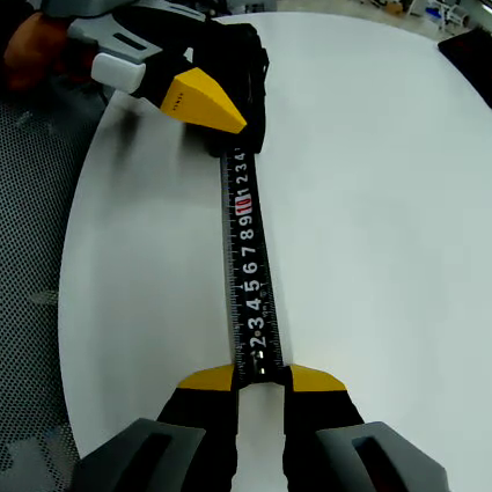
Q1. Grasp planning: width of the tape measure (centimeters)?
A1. About 2.3 cm.

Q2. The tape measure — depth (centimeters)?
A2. About 10.9 cm.

